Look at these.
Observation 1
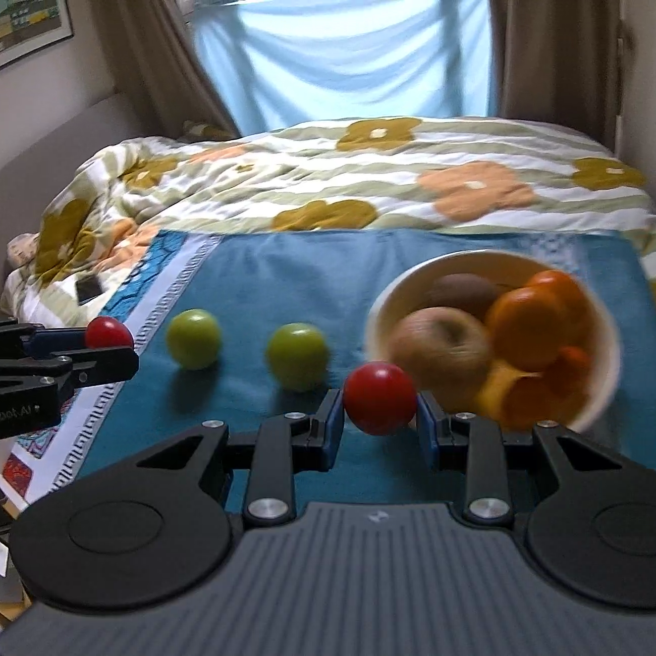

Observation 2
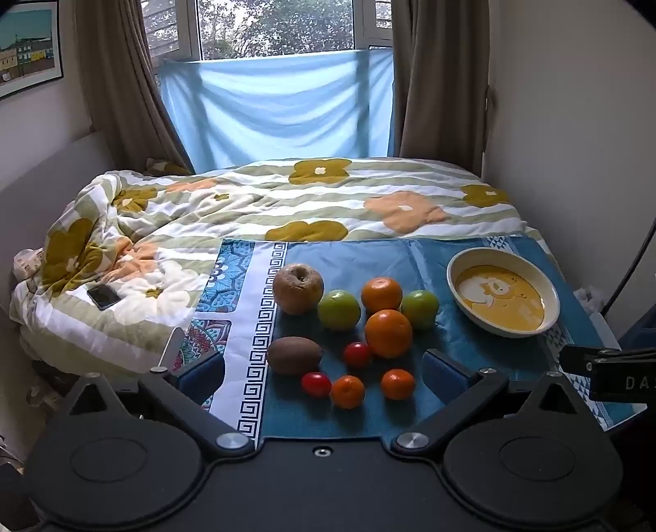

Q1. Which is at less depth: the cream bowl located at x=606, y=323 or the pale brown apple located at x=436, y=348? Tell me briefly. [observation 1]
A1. Looks like the pale brown apple.

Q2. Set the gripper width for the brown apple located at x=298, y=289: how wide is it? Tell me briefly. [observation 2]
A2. Maybe 2.7 in.

